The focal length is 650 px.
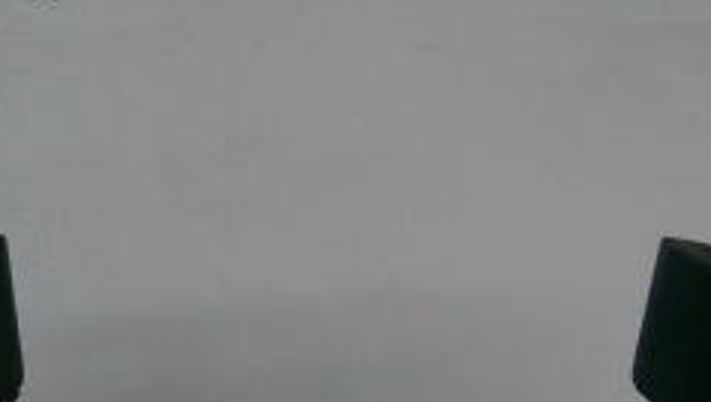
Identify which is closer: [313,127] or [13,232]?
[13,232]

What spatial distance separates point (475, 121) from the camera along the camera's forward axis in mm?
235

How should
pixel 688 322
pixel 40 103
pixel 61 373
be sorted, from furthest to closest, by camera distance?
pixel 40 103 > pixel 61 373 > pixel 688 322

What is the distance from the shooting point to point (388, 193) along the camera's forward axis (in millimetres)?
204

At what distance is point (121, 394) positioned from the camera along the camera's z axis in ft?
0.471

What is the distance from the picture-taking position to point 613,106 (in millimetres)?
257

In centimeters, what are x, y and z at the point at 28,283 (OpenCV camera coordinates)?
(-8.4, 2.1, 15.7)

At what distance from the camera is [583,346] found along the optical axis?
182 mm

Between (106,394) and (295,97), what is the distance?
120 millimetres

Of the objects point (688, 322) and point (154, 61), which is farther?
point (154, 61)

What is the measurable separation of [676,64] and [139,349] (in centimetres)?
24.2

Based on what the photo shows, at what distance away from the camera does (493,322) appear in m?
0.181

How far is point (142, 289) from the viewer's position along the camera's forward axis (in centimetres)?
16.3

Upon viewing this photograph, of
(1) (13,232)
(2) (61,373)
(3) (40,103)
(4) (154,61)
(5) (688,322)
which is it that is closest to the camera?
(5) (688,322)

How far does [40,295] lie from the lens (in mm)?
155

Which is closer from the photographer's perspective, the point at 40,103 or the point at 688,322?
the point at 688,322

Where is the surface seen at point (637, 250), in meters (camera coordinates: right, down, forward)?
(0.086, 0.016, 0.210)

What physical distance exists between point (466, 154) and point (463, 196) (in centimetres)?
1.9

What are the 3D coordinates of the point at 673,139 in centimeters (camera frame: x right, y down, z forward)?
(11.4, -2.2, 25.1)

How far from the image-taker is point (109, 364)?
0.148 meters

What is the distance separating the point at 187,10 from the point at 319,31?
0.165 ft

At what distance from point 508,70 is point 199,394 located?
0.569 ft

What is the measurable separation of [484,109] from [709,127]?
8.8 centimetres
